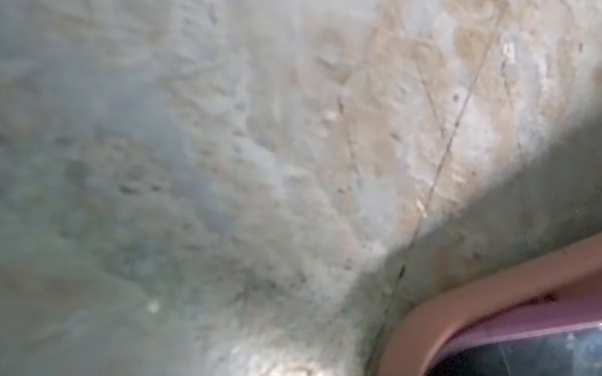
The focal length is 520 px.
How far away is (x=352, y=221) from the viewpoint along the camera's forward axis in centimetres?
8.5

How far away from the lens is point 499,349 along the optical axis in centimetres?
8.4

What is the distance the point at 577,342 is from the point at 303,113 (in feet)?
0.20

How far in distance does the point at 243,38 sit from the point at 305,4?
0.01 m

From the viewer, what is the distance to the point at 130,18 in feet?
0.23

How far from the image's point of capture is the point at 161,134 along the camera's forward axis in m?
0.07

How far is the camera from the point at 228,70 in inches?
2.92

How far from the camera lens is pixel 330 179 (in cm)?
8.3

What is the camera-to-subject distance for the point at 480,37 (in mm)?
89

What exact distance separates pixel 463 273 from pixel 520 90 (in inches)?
1.41

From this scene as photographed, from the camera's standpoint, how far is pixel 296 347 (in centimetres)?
8.6

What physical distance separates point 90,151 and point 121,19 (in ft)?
0.05

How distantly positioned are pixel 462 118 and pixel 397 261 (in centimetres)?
2.7

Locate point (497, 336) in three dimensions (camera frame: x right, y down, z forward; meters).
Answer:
(0.034, 0.024, 0.084)

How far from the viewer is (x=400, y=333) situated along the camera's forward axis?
0.09 meters

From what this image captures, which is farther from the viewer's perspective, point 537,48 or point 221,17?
point 537,48

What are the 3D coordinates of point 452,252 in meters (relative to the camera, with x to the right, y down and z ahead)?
(0.029, 0.012, 0.095)

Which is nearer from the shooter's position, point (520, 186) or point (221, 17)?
point (221, 17)

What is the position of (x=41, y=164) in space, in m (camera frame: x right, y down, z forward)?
(-0.027, -0.002, 0.068)
